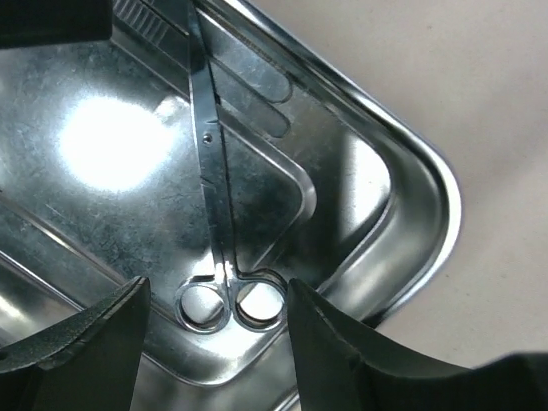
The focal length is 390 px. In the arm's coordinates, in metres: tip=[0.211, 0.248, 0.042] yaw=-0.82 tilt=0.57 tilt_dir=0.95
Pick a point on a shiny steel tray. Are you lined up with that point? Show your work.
Shiny steel tray: at (58, 169)
Going straight down, the gripper lands at: (226, 263)
Error right in the image ≈ -0.074 m
Error up in the image ≈ 0.041 m
Image right, in the arm's axes = (cos(yaw), sin(yaw)) = (cos(-0.82), sin(-0.82)) = (0.682, -0.731)
Image up, in the arm's axes = (-sin(yaw), cos(yaw)) = (0.731, 0.682)
Move = error right × image right + error up × image up = -0.074 × (0.682, -0.731) + 0.041 × (0.731, 0.682) = (-0.020, 0.082) m
Goal = tip + move = (0.211, 0.248) + (-0.020, 0.082) = (0.191, 0.330) m
Length of the move = √((-0.020)² + 0.082²) = 0.084 m
Lined up (within 0.02 m)? 0.084 ≥ 0.02, so no
